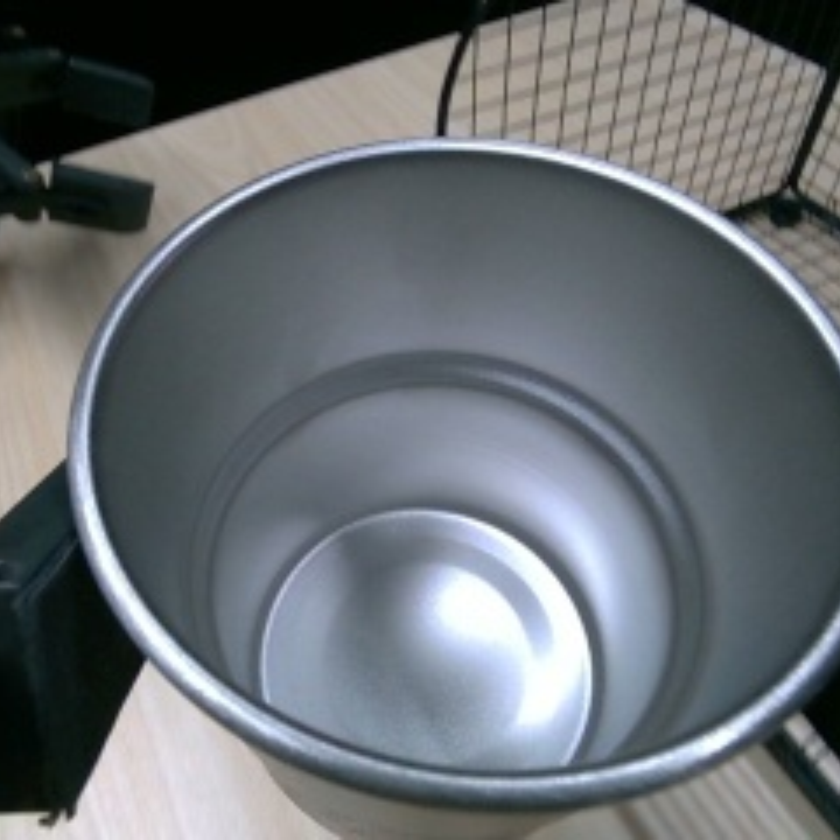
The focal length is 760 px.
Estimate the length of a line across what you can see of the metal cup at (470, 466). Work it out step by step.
Real size ≈ 6.7 cm
Endpoints: (211, 207), (748, 744)
Size in the image = √((748 − 211)² + (744 − 207)²) = 759 px
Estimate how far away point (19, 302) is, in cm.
38.0
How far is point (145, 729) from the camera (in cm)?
24.2
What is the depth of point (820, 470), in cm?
6.9
